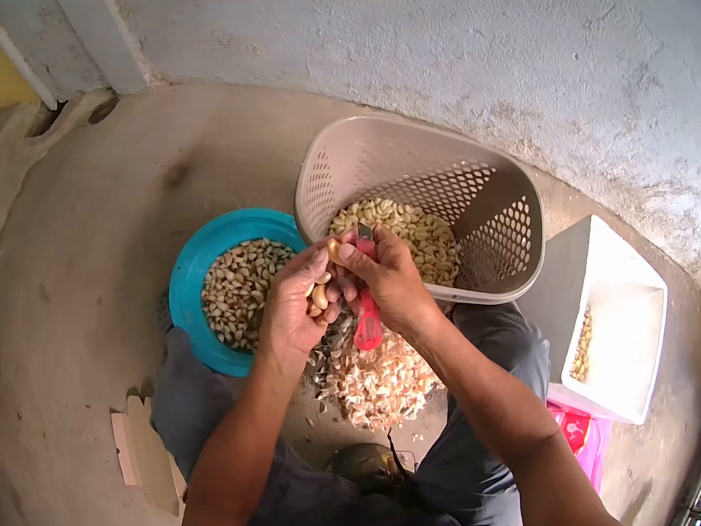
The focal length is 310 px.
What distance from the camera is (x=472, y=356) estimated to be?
322 millimetres

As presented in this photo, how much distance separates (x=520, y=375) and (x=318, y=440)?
62.5 centimetres

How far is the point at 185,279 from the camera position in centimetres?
71.4

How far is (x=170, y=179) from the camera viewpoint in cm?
98.2

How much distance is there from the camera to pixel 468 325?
0.589 meters

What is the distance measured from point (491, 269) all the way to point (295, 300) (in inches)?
19.75

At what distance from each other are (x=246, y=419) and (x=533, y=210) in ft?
1.979

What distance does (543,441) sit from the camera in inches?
10.53

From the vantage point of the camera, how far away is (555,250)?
2.291ft

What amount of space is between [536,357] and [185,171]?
1159 millimetres

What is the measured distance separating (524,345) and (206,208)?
956 millimetres

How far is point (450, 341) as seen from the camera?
327 millimetres

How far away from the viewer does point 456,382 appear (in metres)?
0.327

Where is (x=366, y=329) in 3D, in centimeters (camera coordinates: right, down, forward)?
(2.0, 8.3, 38.0)

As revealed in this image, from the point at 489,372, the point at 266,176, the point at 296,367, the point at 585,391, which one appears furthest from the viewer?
the point at 266,176

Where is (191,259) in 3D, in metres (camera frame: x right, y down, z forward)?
(-0.398, -0.015, 0.708)

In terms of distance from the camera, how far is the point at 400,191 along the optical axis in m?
0.788

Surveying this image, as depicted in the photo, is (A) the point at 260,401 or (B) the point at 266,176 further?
(B) the point at 266,176

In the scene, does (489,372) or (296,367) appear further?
(296,367)

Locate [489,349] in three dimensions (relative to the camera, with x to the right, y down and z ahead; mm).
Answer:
(201, 120, 403)

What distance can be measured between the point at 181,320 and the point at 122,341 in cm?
41.5

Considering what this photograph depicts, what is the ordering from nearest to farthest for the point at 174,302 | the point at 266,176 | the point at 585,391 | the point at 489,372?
the point at 489,372 → the point at 585,391 → the point at 174,302 → the point at 266,176
